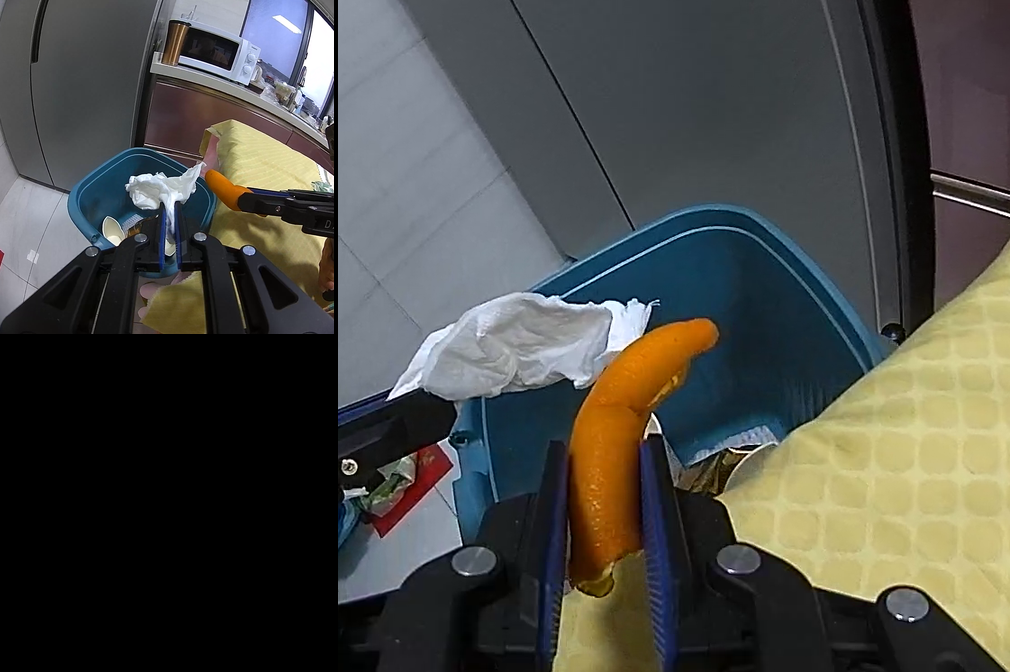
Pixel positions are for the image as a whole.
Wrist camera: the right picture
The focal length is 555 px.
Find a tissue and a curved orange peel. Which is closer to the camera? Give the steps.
Tissue: at (525, 351), depth ≈ 17.0 cm
Curved orange peel: at (624, 419), depth ≈ 12.6 cm
Depths: 12.6 < 17.0
Closer: curved orange peel
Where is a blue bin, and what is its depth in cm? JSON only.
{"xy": [786, 347], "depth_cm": 32.0}
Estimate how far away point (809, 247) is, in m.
0.715
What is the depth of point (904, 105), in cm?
54.3
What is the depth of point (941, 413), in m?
0.124
